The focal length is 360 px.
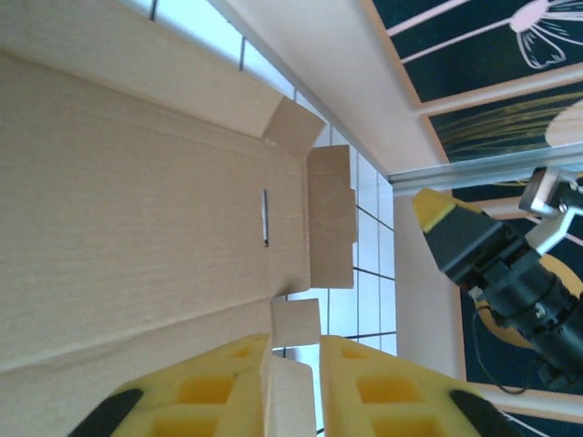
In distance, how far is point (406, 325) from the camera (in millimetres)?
740

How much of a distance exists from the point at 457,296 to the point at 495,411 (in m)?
0.732

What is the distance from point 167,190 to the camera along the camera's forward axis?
26.2 cm

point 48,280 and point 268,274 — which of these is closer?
point 48,280

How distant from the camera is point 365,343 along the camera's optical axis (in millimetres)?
557

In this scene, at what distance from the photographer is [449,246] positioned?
0.291 metres

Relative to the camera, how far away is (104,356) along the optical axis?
0.691ft

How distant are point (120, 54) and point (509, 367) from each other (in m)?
0.755

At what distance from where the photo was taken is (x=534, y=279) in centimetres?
29.7

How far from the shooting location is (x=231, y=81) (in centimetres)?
30.6

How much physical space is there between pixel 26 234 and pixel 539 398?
77.2cm

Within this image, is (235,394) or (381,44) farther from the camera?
(381,44)

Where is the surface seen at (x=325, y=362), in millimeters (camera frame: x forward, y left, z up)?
(80, -8, -31)

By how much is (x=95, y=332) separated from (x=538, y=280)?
334mm

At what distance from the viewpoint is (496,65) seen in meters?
0.449

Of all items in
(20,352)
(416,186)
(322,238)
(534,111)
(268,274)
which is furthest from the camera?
(416,186)

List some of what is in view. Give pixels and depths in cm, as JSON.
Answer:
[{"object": "paper box", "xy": [137, 209], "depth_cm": 24.0}]

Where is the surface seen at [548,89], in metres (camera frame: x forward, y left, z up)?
(0.492, -0.357, 0.181)
